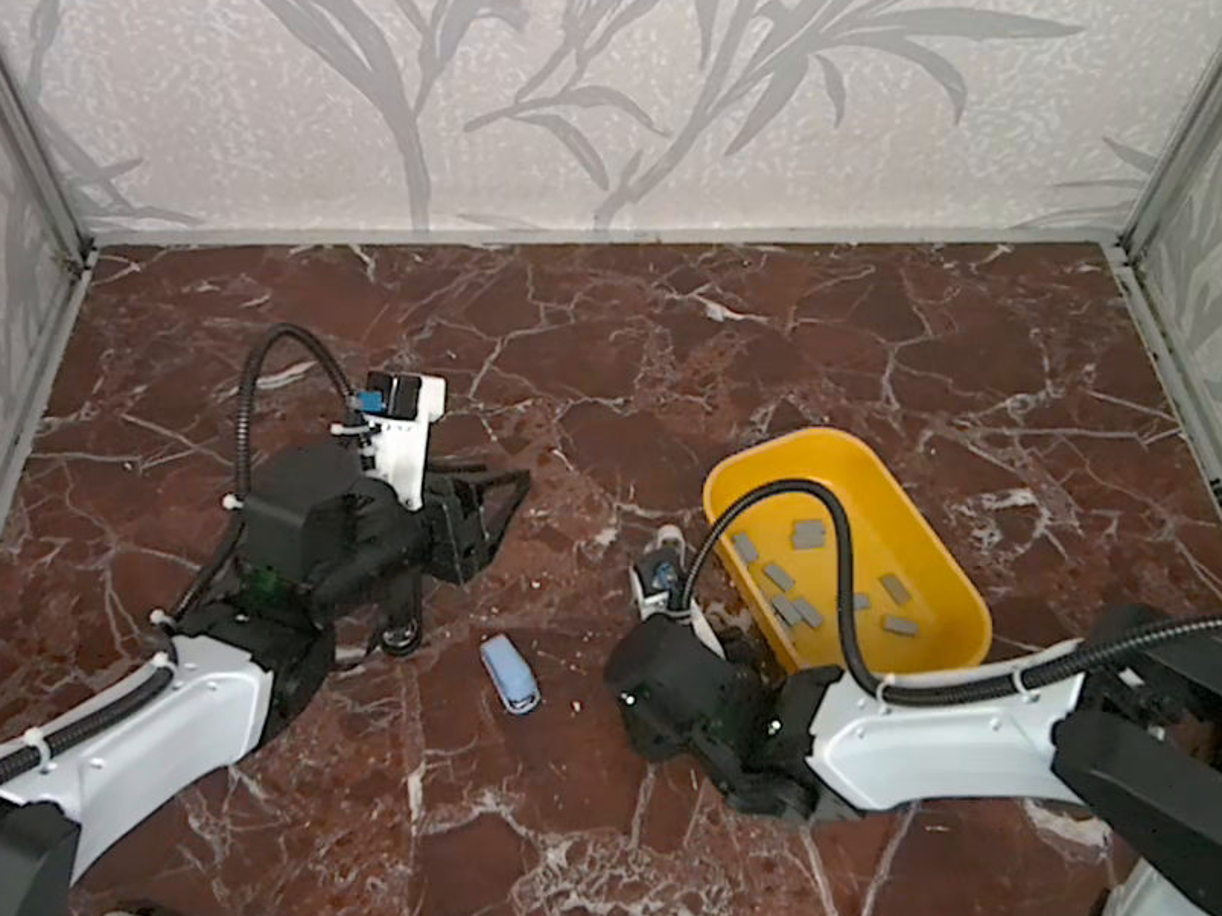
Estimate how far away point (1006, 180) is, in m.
1.239
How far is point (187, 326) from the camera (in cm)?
116.7
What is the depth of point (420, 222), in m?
1.274
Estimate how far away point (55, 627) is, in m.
0.953
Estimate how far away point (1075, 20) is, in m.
1.079
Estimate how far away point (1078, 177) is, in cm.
122.3
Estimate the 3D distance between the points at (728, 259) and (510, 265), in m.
0.238
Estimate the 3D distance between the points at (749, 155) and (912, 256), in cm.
21.1
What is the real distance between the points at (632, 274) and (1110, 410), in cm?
49.5
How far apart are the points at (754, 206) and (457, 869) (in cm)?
74.9
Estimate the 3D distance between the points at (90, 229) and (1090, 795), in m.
1.127
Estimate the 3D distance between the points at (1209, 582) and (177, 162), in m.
1.075
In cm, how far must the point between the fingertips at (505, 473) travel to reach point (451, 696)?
20.5
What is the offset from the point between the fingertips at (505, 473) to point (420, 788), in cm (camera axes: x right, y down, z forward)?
-6.7, 24.6, 1.7
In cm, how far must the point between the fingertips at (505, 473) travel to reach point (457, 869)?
29.3
